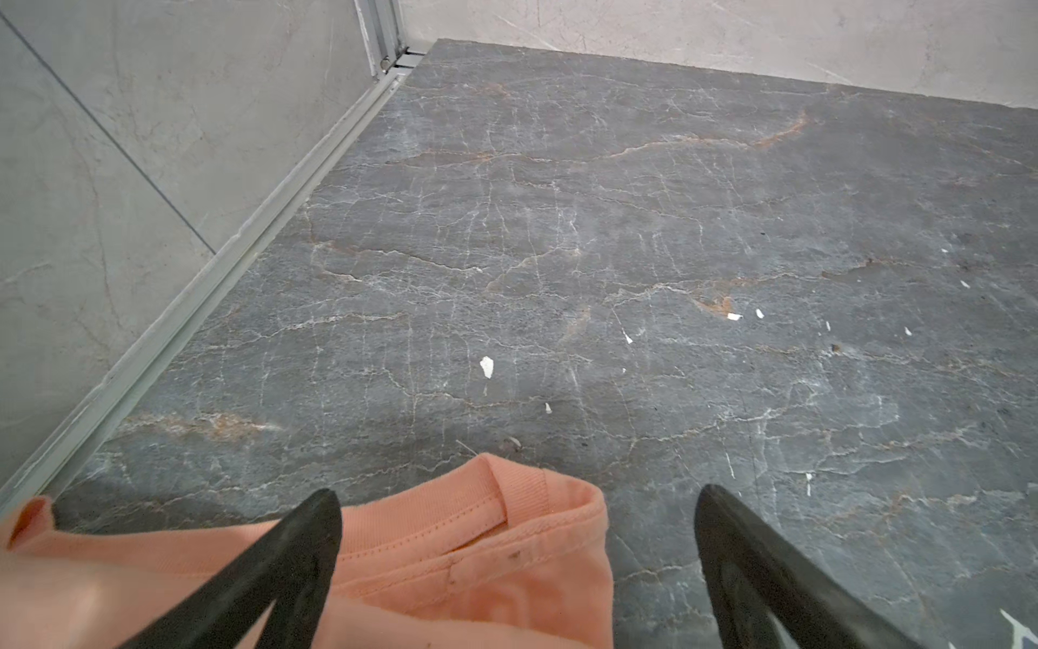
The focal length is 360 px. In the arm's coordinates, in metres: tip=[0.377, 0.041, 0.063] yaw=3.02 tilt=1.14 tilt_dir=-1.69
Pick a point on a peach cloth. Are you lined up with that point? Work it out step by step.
Peach cloth: at (473, 562)
Where the gripper would land, going straight down: (516, 537)
Gap right in the picture ≈ -0.013 m
Gap up in the picture ≈ -0.006 m
Picture right, in the arm's axes = (cos(yaw), sin(yaw)) = (cos(3.02), sin(3.02)) = (-0.993, 0.121)
Picture up, in the arm's axes = (-sin(yaw), cos(yaw)) = (-0.121, -0.993)
Move = gap right * picture right + gap up * picture up = -0.013 * (-0.993, 0.121) + (-0.006) * (-0.121, -0.993) = (0.014, 0.004) m
Goal = tip + move = (0.377, 0.041) + (0.014, 0.004) = (0.391, 0.045) m
Length of the move = sqrt(0.014^2 + 0.004^2) = 0.015 m
Lined up (within 0.02 m)? 0.015 < 0.02, so yes
